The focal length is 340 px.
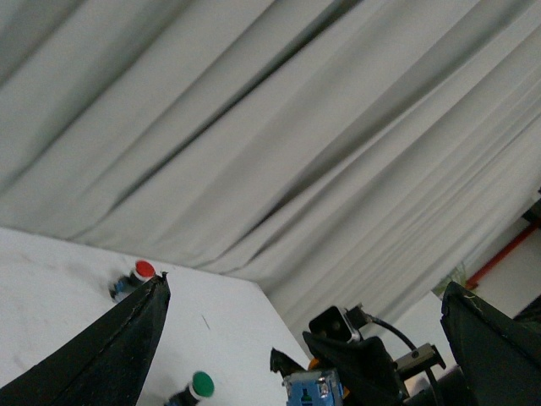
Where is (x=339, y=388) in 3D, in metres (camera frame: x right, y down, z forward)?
(0.056, 0.149, 0.276)

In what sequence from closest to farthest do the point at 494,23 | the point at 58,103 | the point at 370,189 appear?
the point at 58,103, the point at 494,23, the point at 370,189

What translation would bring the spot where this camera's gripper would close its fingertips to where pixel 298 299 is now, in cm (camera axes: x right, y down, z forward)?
(8.2, 27.6, 99.8)

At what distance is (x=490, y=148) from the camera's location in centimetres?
125.4

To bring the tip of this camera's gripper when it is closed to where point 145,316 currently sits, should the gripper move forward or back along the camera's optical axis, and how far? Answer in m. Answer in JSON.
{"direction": "back", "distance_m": 0.017}

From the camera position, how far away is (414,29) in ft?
2.123

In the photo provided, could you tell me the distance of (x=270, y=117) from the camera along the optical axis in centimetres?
59.8

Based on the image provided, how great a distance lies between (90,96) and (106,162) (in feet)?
0.305

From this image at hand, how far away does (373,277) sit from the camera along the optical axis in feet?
4.694

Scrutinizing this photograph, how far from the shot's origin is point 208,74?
46.3 cm

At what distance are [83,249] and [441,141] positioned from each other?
978 millimetres

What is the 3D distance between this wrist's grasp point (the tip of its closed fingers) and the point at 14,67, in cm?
40.9

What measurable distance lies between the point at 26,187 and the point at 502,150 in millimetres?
1567

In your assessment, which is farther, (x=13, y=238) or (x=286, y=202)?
(x=286, y=202)

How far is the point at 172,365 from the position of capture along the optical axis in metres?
0.555

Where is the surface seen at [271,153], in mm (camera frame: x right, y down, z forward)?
(1, -111, 691)

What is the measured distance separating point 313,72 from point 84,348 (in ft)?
1.903

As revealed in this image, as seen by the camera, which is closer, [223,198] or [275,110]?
[275,110]

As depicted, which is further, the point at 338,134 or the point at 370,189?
the point at 370,189

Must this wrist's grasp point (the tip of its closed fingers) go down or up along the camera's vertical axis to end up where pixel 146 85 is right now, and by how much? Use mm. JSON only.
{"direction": "up", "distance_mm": 173}

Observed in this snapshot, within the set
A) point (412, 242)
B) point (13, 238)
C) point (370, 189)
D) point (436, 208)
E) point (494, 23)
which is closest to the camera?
point (13, 238)

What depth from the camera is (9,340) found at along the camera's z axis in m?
0.390

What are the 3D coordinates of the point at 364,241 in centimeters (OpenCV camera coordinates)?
(31.1, 11.2, 112.1)

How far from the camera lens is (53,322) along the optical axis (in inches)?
17.74

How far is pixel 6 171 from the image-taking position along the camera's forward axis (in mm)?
432

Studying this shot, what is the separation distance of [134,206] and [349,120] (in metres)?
0.470

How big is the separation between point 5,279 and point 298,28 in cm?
53.1
